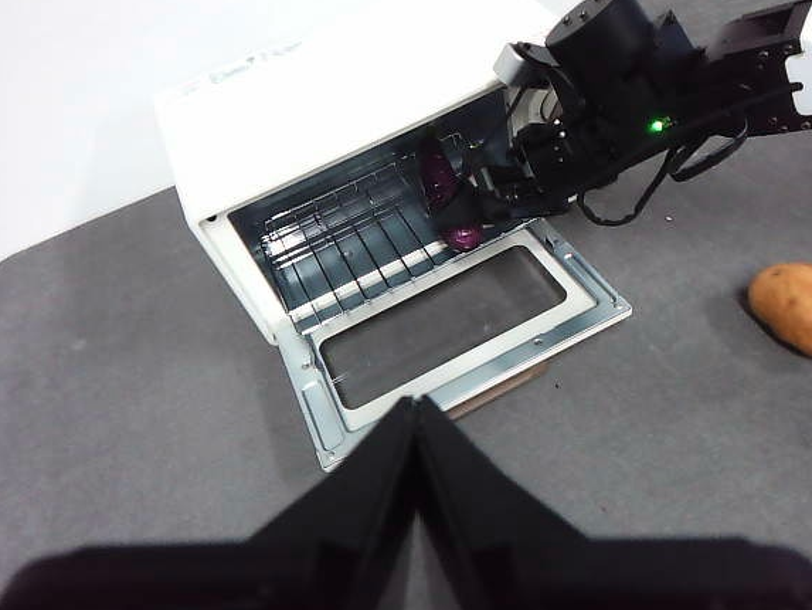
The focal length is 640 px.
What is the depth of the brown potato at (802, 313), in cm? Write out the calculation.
Physical size ≈ 7.2 cm
Edge pixels: (802, 263), (802, 351)
Size in pixels = 351 - 263 = 88 px
Depth = focal length · physical size / size in pixels = 640 · 7.2 / 88 = 52.4 cm
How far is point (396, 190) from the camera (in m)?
0.72
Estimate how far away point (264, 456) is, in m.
0.59
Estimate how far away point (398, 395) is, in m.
0.55
